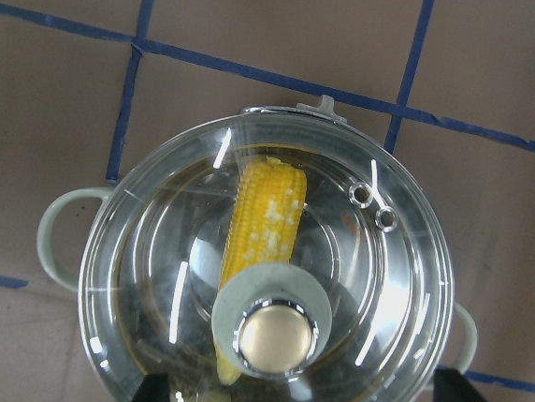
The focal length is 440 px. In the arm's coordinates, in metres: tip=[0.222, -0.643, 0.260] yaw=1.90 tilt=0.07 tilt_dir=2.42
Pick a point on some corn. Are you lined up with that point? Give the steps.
Corn: pixel (271, 189)
Where the gripper would land: (282, 328)
Error right in the picture ≈ 0.002 m
Error up in the picture ≈ 0.070 m
Picture right, in the arm's axes = (cos(yaw), sin(yaw)) = (cos(1.90), sin(1.90)) = (-0.323, 0.946)
Picture up, in the arm's axes = (-sin(yaw), cos(yaw)) = (-0.946, -0.323)
Move = error right × picture right + error up × picture up = 0.002 × (-0.323, 0.946) + 0.070 × (-0.946, -0.323) = (-0.067, -0.021) m
Target = tip + move = (0.222, -0.643) + (-0.067, -0.021) = (0.155, -0.664) m
Length of the move = √((-0.067)² + (-0.021)²) = 0.070 m
Lined up (within 0.02 m)? 0.070 ≥ 0.02, so no
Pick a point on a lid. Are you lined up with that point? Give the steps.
Lid: pixel (303, 342)
Where the gripper would land: (282, 328)
Error right in the picture ≈ 0.010 m
Error up in the picture ≈ -0.008 m
Picture right, in the arm's axes = (cos(yaw), sin(yaw)) = (cos(1.90), sin(1.90)) = (-0.323, 0.946)
Picture up, in the arm's axes = (-sin(yaw), cos(yaw)) = (-0.946, -0.323)
Move = error right × picture right + error up × picture up = 0.010 × (-0.323, 0.946) + (-0.008) × (-0.946, -0.323) = (0.004, 0.012) m
Target = tip + move = (0.222, -0.643) + (0.004, 0.012) = (0.226, -0.631) m
Length of the move = √(0.004² + 0.012²) = 0.013 m
Lined up (within 0.02 m)? 0.013 < 0.02, so yes
